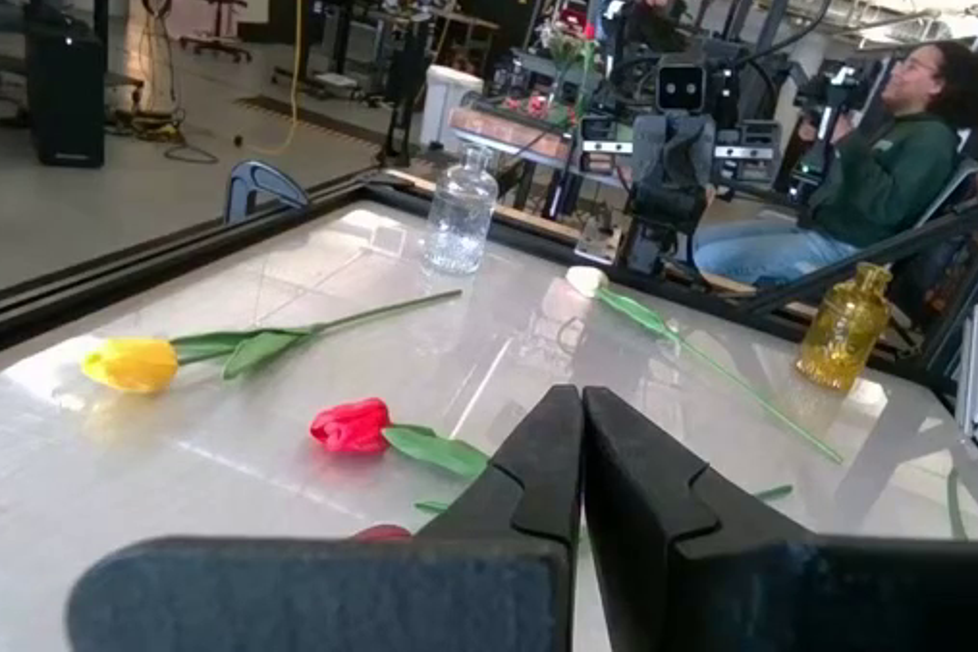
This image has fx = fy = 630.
Compute the norm of the vector from the green stem at [454, 294] to the leaf at [265, 344].
A. 21.6 cm B. 5.8 cm C. 9.0 cm D. 13.9 cm
Answer:
A.
Determine the length of the amber jar.
A. 13.1 cm B. 23.0 cm
Answer:
A.
Who's farther from the camera here, the amber jar or the leaf at [265, 344]?
A. the amber jar B. the leaf
Answer:
A.
